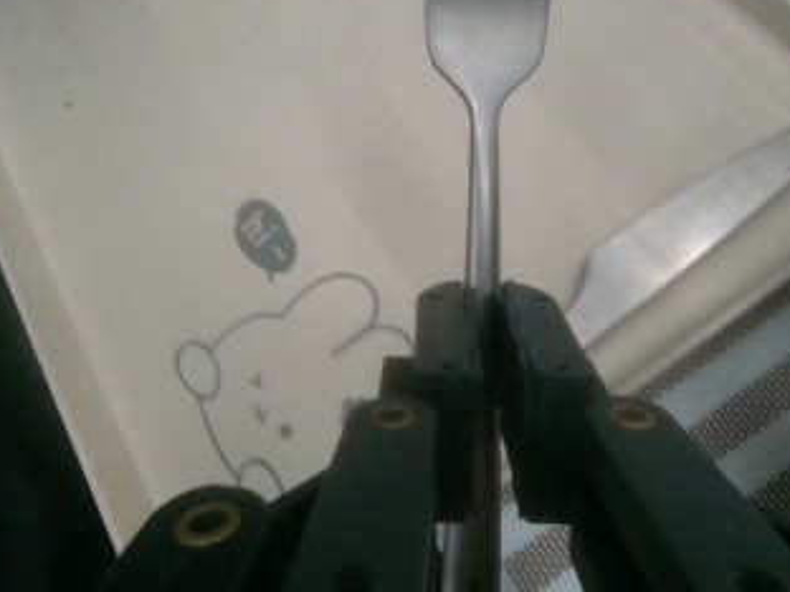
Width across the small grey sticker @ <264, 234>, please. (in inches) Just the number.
0.7
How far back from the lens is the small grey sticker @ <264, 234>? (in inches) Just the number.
7.7
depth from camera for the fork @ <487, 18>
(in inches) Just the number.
3.9
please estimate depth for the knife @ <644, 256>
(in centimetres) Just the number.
17.0
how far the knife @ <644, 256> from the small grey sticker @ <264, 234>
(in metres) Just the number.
0.128
